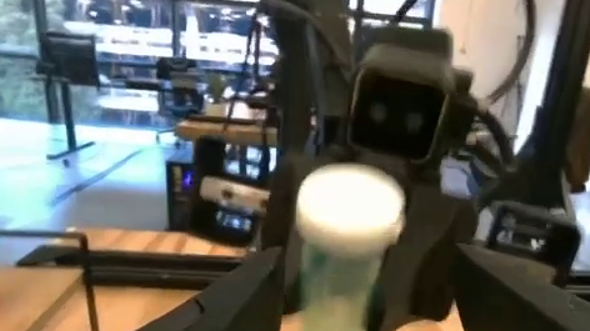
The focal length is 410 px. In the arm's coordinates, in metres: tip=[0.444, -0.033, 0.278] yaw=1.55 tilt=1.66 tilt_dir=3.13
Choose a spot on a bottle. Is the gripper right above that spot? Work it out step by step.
Bottle: at (345, 265)
Where the gripper would land: (367, 264)
Error right in the image ≈ -0.006 m
Error up in the image ≈ -0.003 m
Image right, in the arm's axes = (cos(yaw), sin(yaw)) = (cos(1.55), sin(1.55)) = (0.021, 1.000)
Image up, in the arm's axes = (-sin(yaw), cos(yaw)) = (-1.000, 0.021)
Move = error right · image right + error up · image up = -0.006 · (0.021, 1.000) + (-0.003) · (-1.000, 0.021) = (0.003, -0.006) m
New position = tip + move = (0.444, -0.033) + (0.003, -0.006) = (0.447, -0.039) m
Distance to move = √(0.003² + (-0.006)²) = 0.007 m
Lined up (within 0.02 m)? 0.007 < 0.02, so yes
